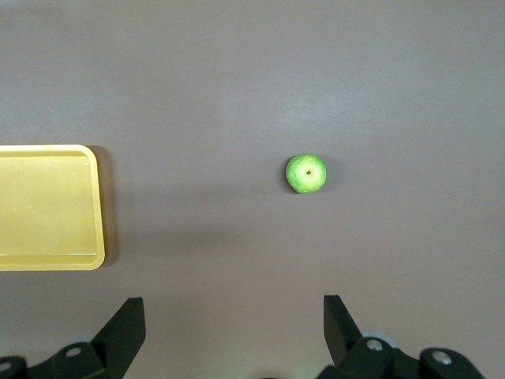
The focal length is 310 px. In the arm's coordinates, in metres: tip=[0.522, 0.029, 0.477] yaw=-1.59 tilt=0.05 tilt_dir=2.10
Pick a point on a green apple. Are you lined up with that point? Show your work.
Green apple: at (305, 170)
Spot straight below the gripper: (256, 187)
Error right in the picture ~ 0.094 m
Error up in the picture ~ 0.040 m
Picture right, in the arm's axes = (cos(yaw), sin(yaw)) = (cos(-1.59), sin(-1.59)) = (-0.019, -1.000)
Picture up, in the arm's axes = (-sin(yaw), cos(yaw)) = (1.000, -0.019)
Move = error right * picture right + error up * picture up = 0.094 * (-0.019, -1.000) + 0.040 * (1.000, -0.019) = (0.038, -0.095) m
Target = tip + move = (0.522, 0.029) + (0.038, -0.095) = (0.560, -0.066) m
Distance to move = sqrt(0.038**2 + (-0.095)**2) = 0.102 m
Lined up (within 0.02 m)? 0.102 >= 0.02, so no
